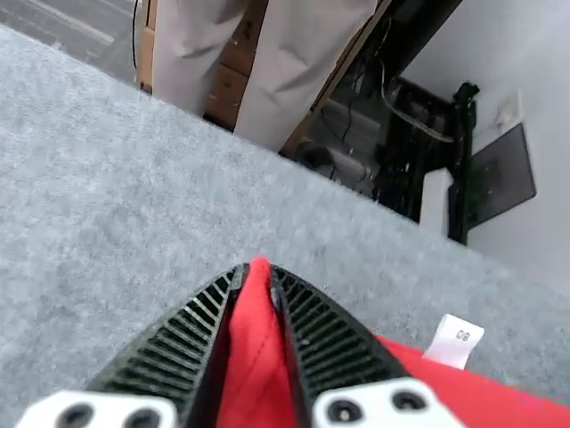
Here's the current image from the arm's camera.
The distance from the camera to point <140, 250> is 268 mm.
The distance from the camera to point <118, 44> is 1083 mm.
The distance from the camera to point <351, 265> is 305 mm.
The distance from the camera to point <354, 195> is 335 mm.
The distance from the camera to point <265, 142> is 784 mm.
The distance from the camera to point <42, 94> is 295 mm.
